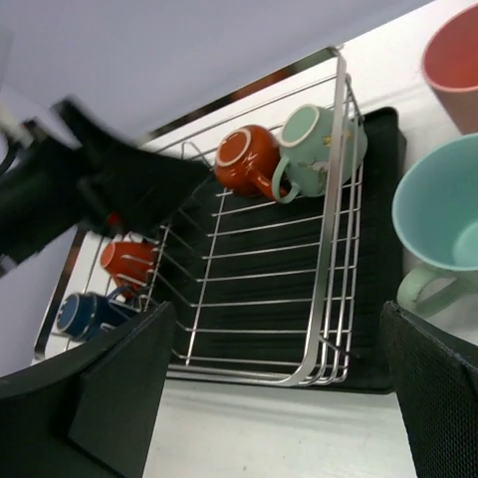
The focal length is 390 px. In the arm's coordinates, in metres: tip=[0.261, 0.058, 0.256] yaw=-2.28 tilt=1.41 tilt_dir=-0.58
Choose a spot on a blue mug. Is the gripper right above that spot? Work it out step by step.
Blue mug: pixel (89, 313)
Where the gripper would land: (453, 378)
Offset right in the image ≈ -0.362 m
Offset up in the image ≈ 0.090 m
Image right, in the arm's axes = (cos(yaw), sin(yaw)) = (cos(-2.28), sin(-2.28)) = (-0.651, -0.759)
Image up, in the arm's axes = (-sin(yaw), cos(yaw)) = (0.759, -0.651)
Move = offset right · image right + offset up · image up = -0.362 · (-0.651, -0.759) + 0.090 · (0.759, -0.651) = (0.304, 0.216) m
New position = tip + move = (0.261, 0.058) + (0.304, 0.216) = (0.565, 0.274) m
Length of the move = √(0.304² + 0.216²) = 0.373 m
Lined up (within 0.02 m)? 0.373 ≥ 0.02, so no
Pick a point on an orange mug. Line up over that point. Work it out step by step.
Orange mug: pixel (248, 156)
Where the gripper would land: (453, 378)
Offset right in the image ≈ -0.137 m
Offset up in the image ≈ 0.225 m
Image right, in the arm's axes = (cos(yaw), sin(yaw)) = (cos(-2.28), sin(-2.28)) = (-0.651, -0.759)
Image up, in the arm's axes = (-sin(yaw), cos(yaw)) = (0.759, -0.651)
Move = offset right · image right + offset up · image up = -0.137 · (-0.651, -0.759) + 0.225 · (0.759, -0.651) = (0.260, -0.042) m
New position = tip + move = (0.261, 0.058) + (0.260, -0.042) = (0.521, 0.016) m
Length of the move = √(0.260² + (-0.042)²) = 0.263 m
Lined up to begin with (within 0.02 m)? 0.263 ≥ 0.02, so no
